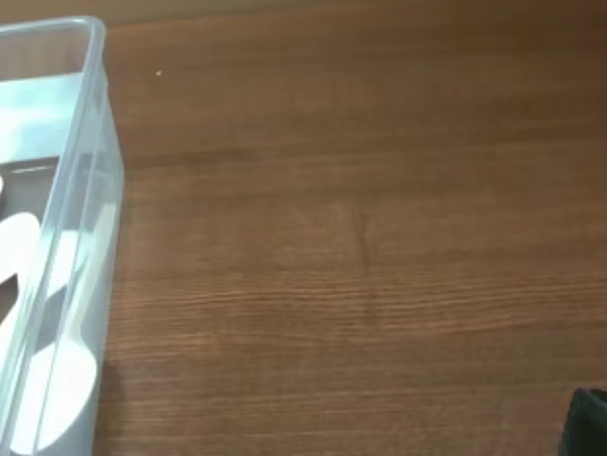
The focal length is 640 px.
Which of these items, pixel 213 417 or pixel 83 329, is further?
pixel 83 329

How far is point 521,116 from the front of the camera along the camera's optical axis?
420 mm

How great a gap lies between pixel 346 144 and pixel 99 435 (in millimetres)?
229

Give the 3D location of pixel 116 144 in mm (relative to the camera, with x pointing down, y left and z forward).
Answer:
(-52, 118, 390)

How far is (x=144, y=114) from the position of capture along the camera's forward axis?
44.6 centimetres

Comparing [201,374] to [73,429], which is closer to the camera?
[73,429]

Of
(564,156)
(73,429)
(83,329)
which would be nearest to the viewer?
(73,429)

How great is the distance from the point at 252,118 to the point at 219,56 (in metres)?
0.104

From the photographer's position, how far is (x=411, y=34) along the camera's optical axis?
51.5 centimetres

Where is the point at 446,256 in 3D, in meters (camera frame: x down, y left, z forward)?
(0.014, -0.071, 0.330)

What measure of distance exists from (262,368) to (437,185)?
0.155 meters

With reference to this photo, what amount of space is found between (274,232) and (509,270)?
0.396 feet

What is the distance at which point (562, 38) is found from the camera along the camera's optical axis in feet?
1.631

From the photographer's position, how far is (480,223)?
0.348m

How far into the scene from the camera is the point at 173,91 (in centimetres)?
46.7

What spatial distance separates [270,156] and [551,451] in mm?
227

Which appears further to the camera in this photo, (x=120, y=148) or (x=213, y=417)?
(x=120, y=148)

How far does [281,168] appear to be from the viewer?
392mm

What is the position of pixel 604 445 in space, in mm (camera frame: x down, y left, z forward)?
(29, -40, 90)

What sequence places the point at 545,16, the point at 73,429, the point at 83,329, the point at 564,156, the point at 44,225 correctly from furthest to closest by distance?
1. the point at 545,16
2. the point at 564,156
3. the point at 83,329
4. the point at 73,429
5. the point at 44,225

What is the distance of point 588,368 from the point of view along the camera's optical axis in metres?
0.279

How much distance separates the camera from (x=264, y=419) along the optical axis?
265 mm

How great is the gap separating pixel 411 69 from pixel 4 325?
327 mm
